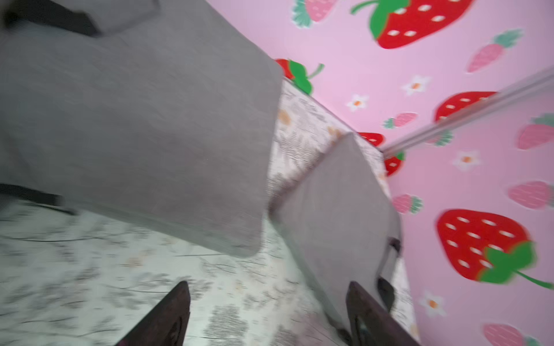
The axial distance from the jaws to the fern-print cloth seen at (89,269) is 0.068 metres.
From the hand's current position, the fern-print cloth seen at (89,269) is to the left.
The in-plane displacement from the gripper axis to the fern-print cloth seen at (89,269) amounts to 0.177 metres to the left and 0.071 metres down.
